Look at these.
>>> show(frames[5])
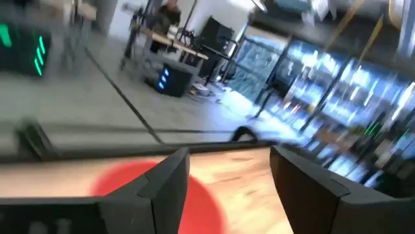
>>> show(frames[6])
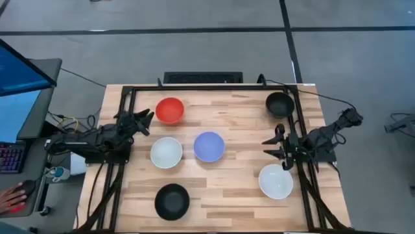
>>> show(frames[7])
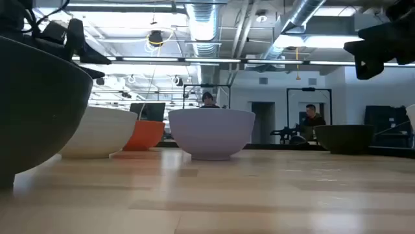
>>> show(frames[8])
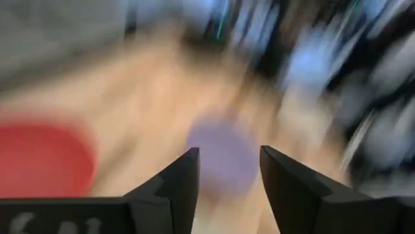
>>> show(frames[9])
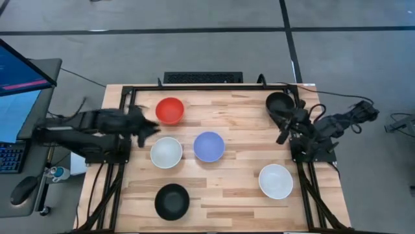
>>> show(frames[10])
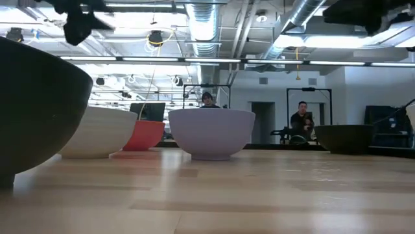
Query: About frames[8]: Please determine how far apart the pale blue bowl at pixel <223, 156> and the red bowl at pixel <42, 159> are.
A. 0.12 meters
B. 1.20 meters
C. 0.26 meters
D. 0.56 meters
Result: C
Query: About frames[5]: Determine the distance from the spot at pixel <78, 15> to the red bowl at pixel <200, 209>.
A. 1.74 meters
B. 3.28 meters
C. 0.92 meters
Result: B
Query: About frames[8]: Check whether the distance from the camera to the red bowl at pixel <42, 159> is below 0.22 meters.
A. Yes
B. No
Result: B
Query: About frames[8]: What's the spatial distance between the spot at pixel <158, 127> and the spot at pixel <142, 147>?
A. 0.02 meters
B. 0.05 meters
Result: B
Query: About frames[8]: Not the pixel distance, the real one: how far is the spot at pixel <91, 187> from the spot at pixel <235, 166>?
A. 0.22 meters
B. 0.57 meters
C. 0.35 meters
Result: A
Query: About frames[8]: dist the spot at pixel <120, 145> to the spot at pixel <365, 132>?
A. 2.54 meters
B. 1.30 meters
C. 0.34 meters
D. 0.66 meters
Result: D
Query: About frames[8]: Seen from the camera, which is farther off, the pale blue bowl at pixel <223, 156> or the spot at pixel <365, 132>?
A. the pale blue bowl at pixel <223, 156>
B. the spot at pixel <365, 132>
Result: B
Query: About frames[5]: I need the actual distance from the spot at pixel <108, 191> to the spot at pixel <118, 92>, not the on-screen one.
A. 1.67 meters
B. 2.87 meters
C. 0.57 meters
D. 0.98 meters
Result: B
